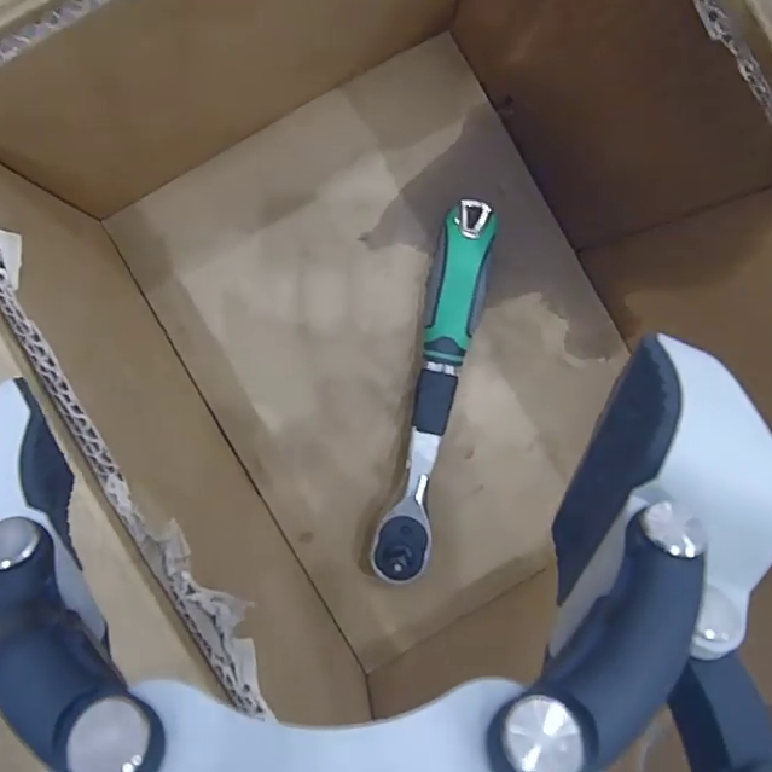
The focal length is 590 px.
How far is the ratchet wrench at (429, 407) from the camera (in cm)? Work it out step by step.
Physical span ≈ 20.1 cm
Edge pixels: (394, 582), (473, 198)
Apparent span = √((473 − 394)² + (582 − 198)²) = 392 px
Distance from the camera = focal length × physical span ÷ apparent span = 590 × 20.1 ÷ 392 = 30.3 cm
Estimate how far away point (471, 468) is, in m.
0.318
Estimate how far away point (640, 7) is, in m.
0.195
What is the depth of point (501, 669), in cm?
26.7
